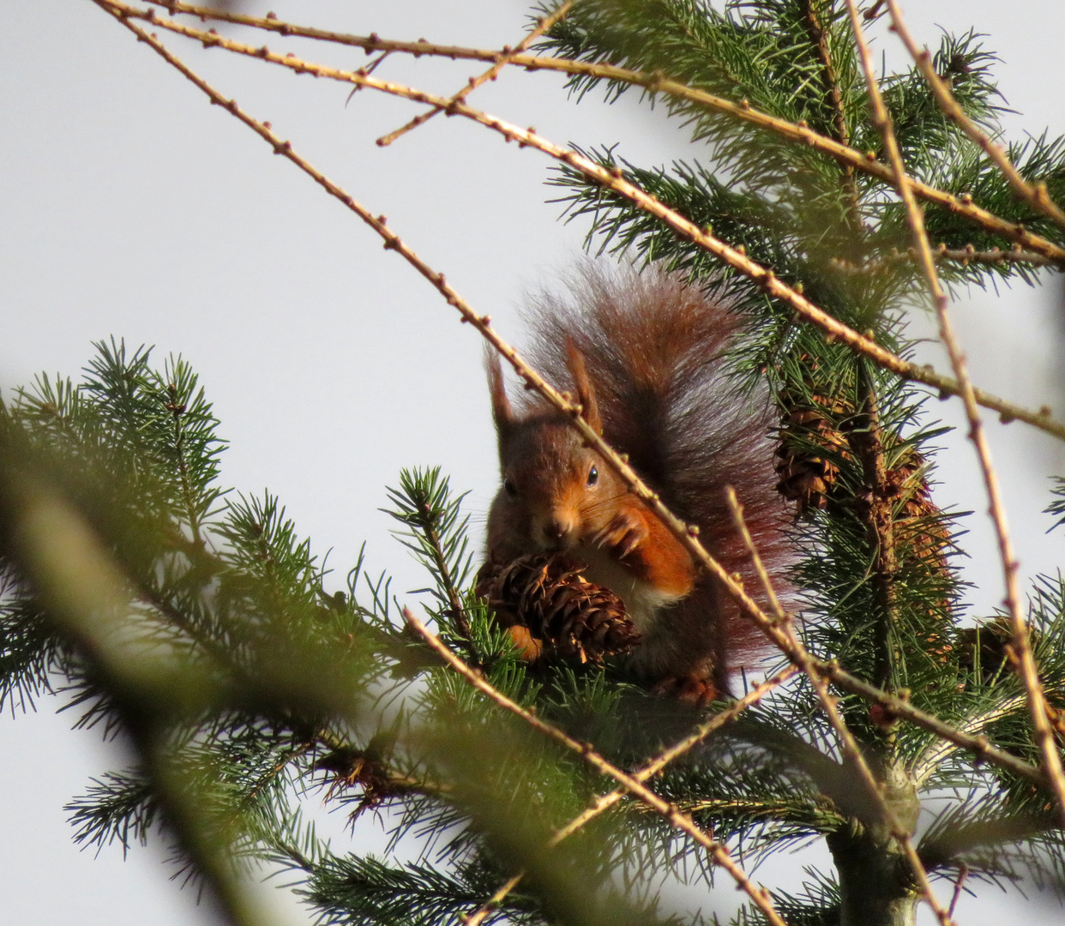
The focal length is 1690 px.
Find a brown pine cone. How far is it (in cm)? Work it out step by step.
Pixel: (555, 609)
Edge pixels: (478, 573), (636, 643)
Size in pixels = √((636 - 478)² + (643 - 573)²) = 173 px
Real size ≈ 6.9 cm
Distance = focal length · real size / size in pixels = 1690 · 6.9 / 173 = 67.4 cm
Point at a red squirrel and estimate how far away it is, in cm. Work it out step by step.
Pixel: (664, 444)
Edge pixels: (591, 265), (703, 700)
Size in pixels = √((703 - 591)² + (700 - 265)²) = 449 px
Real size ≈ 21.7 cm
Distance = focal length · real size / size in pixels = 1690 · 21.7 / 449 = 81.7 cm
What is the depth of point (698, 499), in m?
0.805
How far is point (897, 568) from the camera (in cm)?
58.1
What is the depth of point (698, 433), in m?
0.819
